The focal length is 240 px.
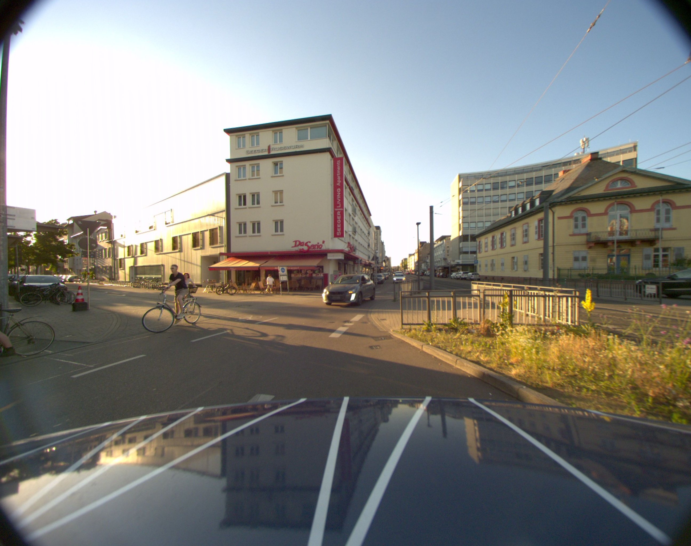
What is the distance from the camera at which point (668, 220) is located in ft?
73.2

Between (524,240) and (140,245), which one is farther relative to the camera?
(140,245)

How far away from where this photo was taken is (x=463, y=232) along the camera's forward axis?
6336 cm

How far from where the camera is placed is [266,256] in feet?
77.2

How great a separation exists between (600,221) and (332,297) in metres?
30.4

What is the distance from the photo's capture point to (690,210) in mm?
21695

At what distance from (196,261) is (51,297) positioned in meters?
16.3

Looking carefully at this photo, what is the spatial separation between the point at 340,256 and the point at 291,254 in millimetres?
4891

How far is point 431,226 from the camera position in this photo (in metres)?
18.3

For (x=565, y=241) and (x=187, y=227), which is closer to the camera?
(x=565, y=241)

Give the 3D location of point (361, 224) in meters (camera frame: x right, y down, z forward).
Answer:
(2.54, -9.03, 43.18)

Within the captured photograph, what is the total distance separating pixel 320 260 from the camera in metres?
20.7

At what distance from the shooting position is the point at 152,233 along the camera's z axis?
35.6 metres

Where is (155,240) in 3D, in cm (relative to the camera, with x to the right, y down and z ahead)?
(-2759, -499, 3490)

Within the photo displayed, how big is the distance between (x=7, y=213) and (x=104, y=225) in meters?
70.0

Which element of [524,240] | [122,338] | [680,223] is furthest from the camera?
[524,240]

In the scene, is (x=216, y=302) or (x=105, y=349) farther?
(x=216, y=302)

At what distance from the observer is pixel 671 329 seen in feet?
10.1

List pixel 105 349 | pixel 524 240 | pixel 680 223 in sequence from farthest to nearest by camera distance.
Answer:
pixel 524 240, pixel 680 223, pixel 105 349

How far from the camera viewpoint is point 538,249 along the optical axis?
2946cm

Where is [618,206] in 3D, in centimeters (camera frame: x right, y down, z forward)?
(2966, -752, 2650)

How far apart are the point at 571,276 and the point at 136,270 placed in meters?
59.2

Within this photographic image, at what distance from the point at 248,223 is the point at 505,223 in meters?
36.4
